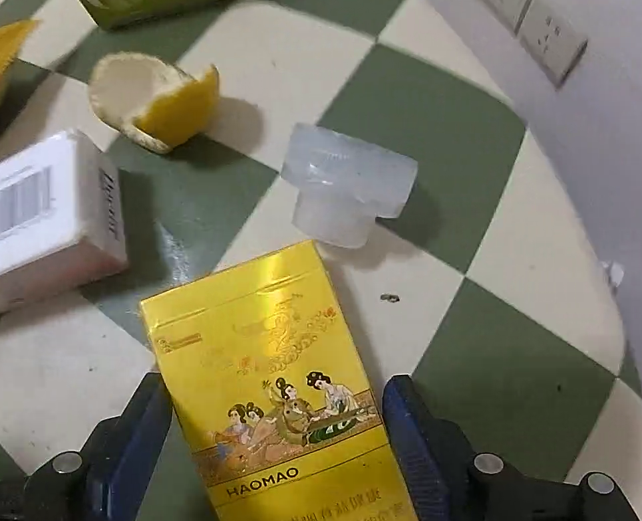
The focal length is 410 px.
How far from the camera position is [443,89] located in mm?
182

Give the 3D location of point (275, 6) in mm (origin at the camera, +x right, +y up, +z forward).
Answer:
(-21, 141, 196)

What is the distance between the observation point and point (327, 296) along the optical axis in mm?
140

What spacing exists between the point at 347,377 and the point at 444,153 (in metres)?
0.10

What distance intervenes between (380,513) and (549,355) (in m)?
0.09

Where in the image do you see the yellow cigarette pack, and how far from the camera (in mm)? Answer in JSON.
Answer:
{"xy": [279, 422], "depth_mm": 128}

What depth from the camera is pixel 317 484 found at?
124 mm

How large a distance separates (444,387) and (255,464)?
0.245 ft

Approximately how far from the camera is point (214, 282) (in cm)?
13.7

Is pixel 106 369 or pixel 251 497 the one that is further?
pixel 106 369

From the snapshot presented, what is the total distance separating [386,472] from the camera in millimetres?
126

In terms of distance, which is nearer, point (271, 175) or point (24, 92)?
point (271, 175)

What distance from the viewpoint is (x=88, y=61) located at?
0.19 metres

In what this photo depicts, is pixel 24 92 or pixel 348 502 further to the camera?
pixel 24 92

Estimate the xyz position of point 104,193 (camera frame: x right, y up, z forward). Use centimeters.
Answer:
(-8.8, 2.9, 15.1)

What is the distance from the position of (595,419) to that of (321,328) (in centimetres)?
13.1

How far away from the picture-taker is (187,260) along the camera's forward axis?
0.16 meters

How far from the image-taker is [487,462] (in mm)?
82
